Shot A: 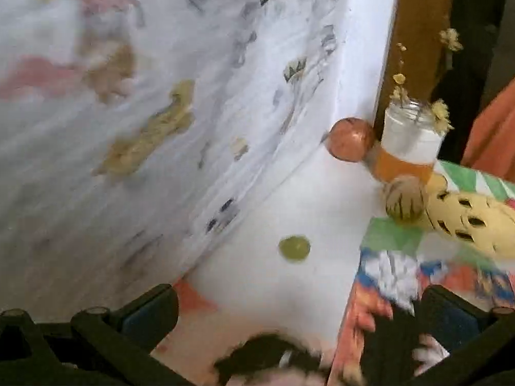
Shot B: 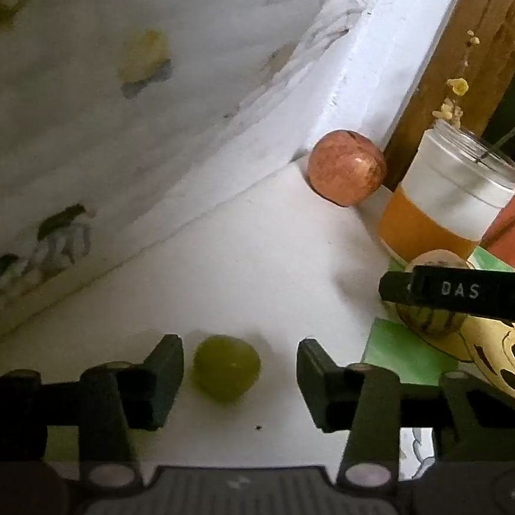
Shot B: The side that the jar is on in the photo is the right.
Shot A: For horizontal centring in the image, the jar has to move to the left.
